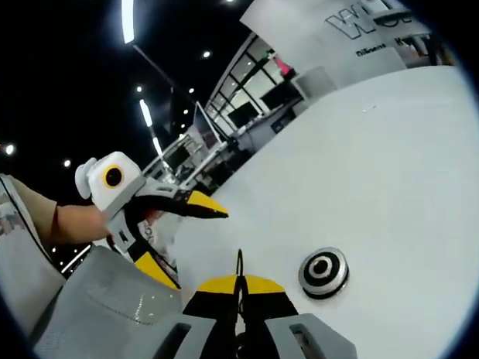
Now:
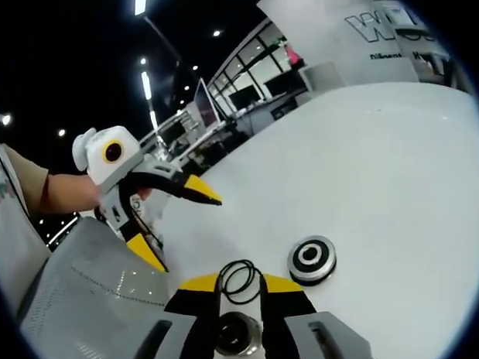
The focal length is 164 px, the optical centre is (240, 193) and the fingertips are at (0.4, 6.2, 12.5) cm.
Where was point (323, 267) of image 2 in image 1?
[334, 279]
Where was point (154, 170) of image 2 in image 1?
[157, 192]
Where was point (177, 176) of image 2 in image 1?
[179, 194]
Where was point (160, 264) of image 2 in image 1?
[174, 284]
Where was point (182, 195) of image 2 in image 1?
[187, 213]
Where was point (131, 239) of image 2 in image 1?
[139, 258]
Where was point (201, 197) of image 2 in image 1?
[206, 212]
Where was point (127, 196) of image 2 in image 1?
[134, 221]
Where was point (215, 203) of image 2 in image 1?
[221, 216]
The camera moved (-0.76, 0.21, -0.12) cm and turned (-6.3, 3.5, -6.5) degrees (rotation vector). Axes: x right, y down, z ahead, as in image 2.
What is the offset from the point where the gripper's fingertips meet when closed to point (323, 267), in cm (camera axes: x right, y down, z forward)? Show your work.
Same point in image 1: (334, 279)
Lens distortion: too large to triangulate
Depth ~ 10.7 cm
Right of the camera ~ 6.5 cm
Down from the camera ~ 5.8 cm
Offset = (right, down, depth) - fingertips = (6.5, 5.8, 10.7) - (0.4, 6.2, 12.5) = (6.1, -0.4, -1.8) cm
Between the fingers? no
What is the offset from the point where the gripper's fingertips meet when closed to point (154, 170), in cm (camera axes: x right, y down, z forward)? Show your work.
Same point in image 1: (157, 192)
Lens distortion: too large to triangulate
Depth ~ 18.6 cm
Right of the camera ~ -10.9 cm
Down from the camera ~ -2.8 cm
Offset = (right, down, depth) - fingertips = (-10.9, -2.8, 18.6) - (0.4, 6.2, 12.5) = (-11.3, -9.0, 6.1) cm
Between the fingers? no
